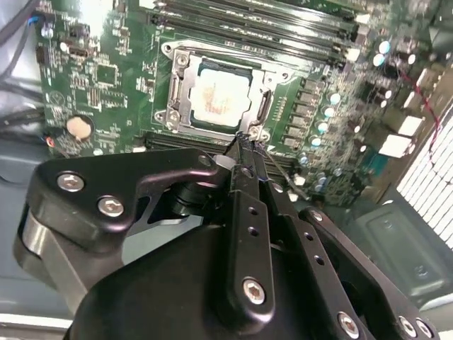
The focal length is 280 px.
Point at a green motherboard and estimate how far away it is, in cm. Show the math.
Position in the image: (142, 74)
Edges: (45, 103), (410, 103)
Apparent size = 410 - 45 = 365 px
True size: about 29.9 cm
Depth = focal length * true size / apparent size = 280 * 29.9 / 365 = 22.9 cm
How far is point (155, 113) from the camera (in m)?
0.239
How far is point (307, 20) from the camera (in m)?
0.202
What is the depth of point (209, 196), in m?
0.112
